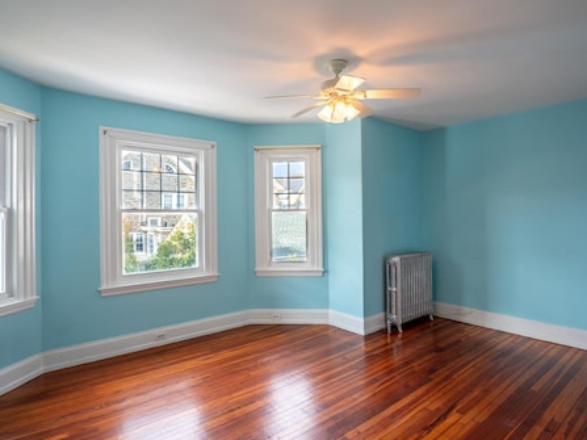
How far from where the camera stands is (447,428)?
218 cm

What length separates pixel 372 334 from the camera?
3.99 metres

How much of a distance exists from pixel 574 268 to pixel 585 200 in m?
0.72

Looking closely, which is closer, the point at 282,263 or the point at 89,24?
the point at 89,24

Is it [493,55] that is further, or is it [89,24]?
[493,55]

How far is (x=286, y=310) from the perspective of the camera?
434cm

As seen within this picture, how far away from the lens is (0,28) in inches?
81.3

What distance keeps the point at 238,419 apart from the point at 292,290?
7.10 feet

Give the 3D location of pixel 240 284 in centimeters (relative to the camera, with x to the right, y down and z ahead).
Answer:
(-69, 84, 427)

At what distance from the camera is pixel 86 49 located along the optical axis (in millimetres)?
2332

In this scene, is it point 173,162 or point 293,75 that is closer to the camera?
point 293,75

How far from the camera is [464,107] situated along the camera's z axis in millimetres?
3750

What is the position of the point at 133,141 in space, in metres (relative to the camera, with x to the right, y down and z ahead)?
(-1.69, -0.82, 3.47)

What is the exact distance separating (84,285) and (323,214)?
9.16ft

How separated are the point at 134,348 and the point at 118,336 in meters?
0.21

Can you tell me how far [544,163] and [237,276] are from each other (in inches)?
149

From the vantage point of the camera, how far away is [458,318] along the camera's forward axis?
14.7 feet

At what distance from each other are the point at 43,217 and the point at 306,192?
9.31ft

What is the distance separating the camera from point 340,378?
2.87m

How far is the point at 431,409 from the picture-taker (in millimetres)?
2411

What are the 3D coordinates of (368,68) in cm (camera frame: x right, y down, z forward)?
(59, -120, 272)

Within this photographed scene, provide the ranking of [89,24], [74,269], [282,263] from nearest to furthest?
[89,24], [74,269], [282,263]

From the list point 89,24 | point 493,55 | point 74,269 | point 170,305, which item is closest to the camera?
point 89,24
